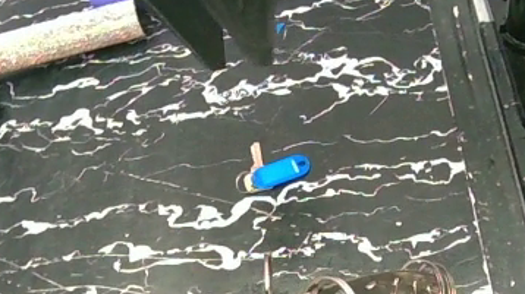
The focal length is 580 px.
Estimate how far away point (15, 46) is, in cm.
59.8
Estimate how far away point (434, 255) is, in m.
0.39
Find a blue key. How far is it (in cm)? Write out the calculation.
Position in the image: (291, 168)
Endpoints: (253, 182), (308, 162)
Size in pixels = sqrt((308 - 253)^2 + (182 - 162)^2) = 59 px
Physical size: about 4.7 cm
Depth = focal length * physical size / size in pixels = 580 * 4.7 / 59 = 46.2 cm
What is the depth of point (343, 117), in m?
0.48
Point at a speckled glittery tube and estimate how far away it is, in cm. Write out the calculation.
Position in the image: (78, 32)
Endpoints: (48, 21), (59, 59)
Size in pixels = sqrt((59 - 48)^2 + (59 - 21)^2) = 40 px
Physical size: about 4.0 cm
Depth = focal length * physical size / size in pixels = 580 * 4.0 / 40 = 58.0 cm
